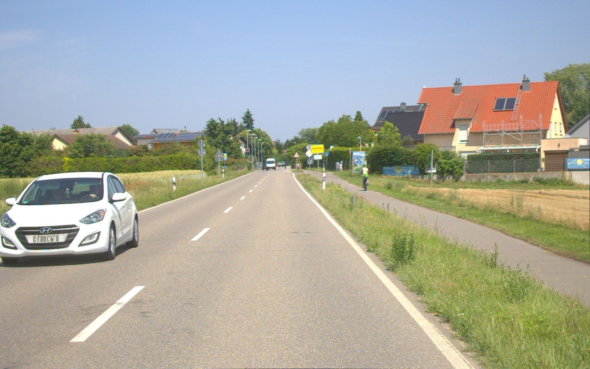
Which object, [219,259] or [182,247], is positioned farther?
[182,247]

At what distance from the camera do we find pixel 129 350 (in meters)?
8.56

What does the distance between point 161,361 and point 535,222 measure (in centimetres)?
2402

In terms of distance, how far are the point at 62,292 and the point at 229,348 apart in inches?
183

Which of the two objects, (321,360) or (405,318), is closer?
(321,360)

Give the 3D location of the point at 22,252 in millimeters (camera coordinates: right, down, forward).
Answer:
(-4414, 1159, 17183)

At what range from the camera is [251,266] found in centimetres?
1550

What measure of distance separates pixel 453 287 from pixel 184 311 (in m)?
3.07

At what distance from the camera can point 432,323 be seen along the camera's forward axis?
393 inches

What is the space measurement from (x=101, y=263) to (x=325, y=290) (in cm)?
511

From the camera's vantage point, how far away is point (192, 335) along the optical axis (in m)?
9.31

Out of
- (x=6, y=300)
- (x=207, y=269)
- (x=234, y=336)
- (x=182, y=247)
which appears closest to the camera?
(x=234, y=336)

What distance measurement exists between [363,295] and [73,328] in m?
3.76

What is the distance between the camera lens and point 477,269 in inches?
578

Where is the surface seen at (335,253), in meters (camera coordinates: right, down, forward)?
(0.72, 1.22, 17.89)

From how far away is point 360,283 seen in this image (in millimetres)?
13351

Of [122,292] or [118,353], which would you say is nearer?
[118,353]

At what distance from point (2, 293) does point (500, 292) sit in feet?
19.6

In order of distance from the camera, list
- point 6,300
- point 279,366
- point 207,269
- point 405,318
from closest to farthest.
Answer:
point 279,366
point 405,318
point 6,300
point 207,269

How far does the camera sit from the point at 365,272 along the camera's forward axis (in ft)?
48.0

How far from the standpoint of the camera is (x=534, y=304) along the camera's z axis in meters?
10.6

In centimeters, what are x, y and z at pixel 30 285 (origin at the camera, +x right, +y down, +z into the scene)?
(-339, 135, 1363)

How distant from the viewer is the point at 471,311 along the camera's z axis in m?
9.57
